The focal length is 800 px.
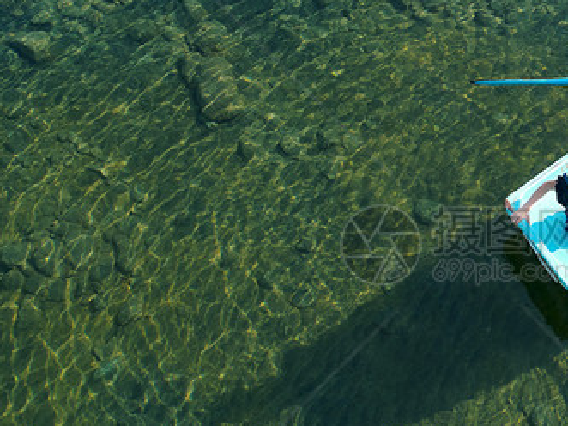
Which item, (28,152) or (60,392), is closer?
(60,392)

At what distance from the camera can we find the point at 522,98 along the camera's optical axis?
1370cm

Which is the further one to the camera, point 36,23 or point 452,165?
point 36,23

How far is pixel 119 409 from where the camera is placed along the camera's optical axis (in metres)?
11.9

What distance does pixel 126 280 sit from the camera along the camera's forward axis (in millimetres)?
13166

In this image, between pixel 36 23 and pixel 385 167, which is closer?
pixel 385 167

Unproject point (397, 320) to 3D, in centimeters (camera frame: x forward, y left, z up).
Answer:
(1188, -170, -161)

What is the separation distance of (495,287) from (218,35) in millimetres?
7299

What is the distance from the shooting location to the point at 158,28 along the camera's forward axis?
1617 centimetres

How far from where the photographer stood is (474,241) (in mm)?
12307

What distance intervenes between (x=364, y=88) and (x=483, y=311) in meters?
4.90

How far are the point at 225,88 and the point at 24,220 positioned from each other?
155 inches

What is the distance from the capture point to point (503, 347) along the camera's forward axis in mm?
11327

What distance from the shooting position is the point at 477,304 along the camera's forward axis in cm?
1178

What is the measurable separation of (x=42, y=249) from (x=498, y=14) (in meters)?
9.00

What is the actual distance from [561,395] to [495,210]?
3.21 metres

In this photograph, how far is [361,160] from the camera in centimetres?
1364

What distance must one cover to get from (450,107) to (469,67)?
1019 millimetres

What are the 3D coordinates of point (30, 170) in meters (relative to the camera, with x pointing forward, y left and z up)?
(14.76, 4.11, 0.68)

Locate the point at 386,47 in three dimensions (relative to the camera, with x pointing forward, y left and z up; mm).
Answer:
(14979, -1948, 3081)

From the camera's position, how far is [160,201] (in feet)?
45.6
